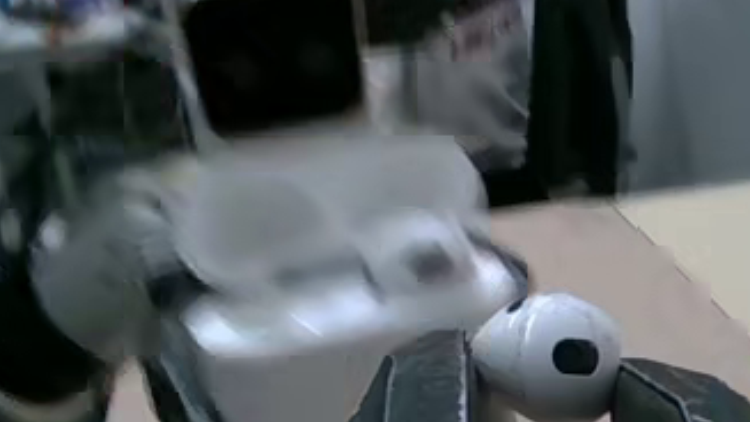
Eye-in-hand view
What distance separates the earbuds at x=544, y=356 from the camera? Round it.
9 centimeters
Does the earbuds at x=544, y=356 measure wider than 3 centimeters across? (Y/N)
N
